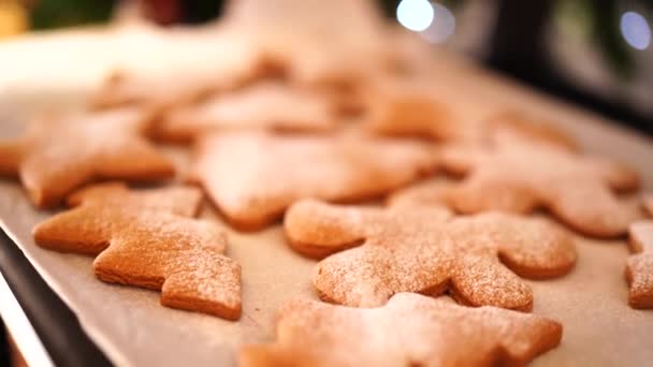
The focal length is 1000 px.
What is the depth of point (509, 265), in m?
0.248
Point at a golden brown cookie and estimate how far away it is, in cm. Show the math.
Location: (425, 253)
Opposite edges: (290, 243), (574, 262)
Apparent size = sqrt((574 - 290)**2 + (262 - 243)**2) = 285 px
Actual size ~ 7.0 cm
Distance = focal length * actual size / apparent size = 1000 * 7.0 / 285 = 24.6 cm
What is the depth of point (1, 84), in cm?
31.6
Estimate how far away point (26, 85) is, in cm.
31.8
